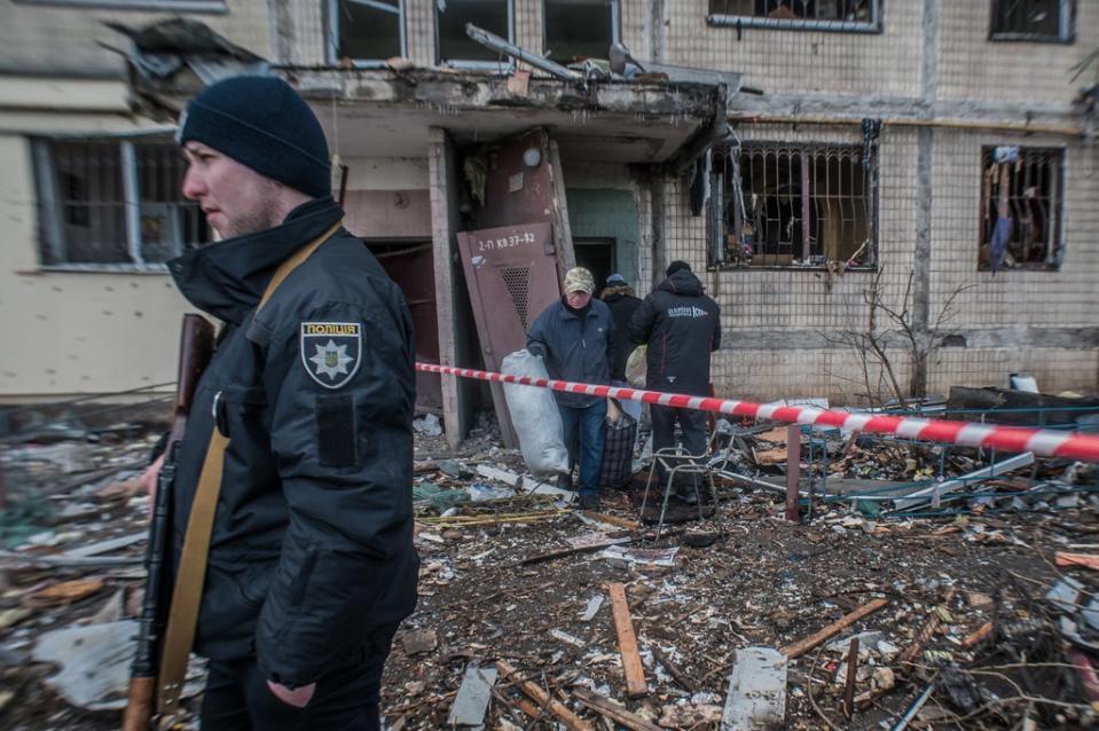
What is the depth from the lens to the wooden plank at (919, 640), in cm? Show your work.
Edge pixels: (938, 616), (901, 667)
True size parallel to the image plane ≈ 29.4 cm
Size in pixels = sqrt((938 - 901)^2 + (667 - 616)^2) = 63 px
Focal length ≈ 540 px
Depth = focal length * true size / size in pixels = 540 * 29.4 / 63 = 252.0 cm
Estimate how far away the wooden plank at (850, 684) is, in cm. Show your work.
Edge pixels: (854, 637), (847, 721)
True size parallel to the image plane ≈ 33.5 cm
Size in pixels = sqrt((854 - 847)^2 + (721 - 637)^2) = 84 px
Depth = focal length * true size / size in pixels = 540 * 33.5 / 84 = 215.4 cm
